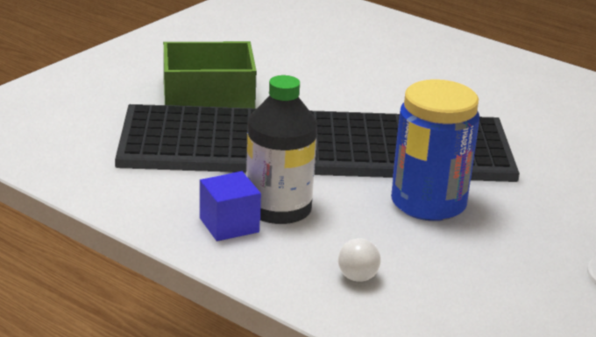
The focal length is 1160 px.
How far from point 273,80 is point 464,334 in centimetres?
30.3

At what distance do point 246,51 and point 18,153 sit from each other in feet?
1.038

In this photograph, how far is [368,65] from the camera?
4.920 feet

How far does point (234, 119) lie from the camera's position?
131.2cm

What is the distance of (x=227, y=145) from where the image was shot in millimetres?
1258

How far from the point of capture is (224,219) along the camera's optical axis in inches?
43.87

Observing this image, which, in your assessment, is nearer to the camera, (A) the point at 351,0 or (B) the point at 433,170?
(B) the point at 433,170

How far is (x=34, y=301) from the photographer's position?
2083 millimetres

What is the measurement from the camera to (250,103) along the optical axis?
4.460 feet

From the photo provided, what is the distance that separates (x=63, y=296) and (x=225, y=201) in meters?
1.078

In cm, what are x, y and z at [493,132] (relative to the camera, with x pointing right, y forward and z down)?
(22.2, 131.8, -4.1)

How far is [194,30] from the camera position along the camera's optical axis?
5.156ft

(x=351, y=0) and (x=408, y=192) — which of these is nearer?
(x=408, y=192)

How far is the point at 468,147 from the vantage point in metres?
1.140

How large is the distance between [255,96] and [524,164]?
0.319 metres

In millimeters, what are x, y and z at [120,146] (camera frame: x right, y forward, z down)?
(-192, 1250, -24)

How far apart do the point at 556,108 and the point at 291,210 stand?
431 mm

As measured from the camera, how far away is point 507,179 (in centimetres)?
125.0

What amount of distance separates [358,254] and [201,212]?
182 mm

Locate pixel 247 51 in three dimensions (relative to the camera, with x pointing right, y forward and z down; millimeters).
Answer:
(-61, 1407, -143)
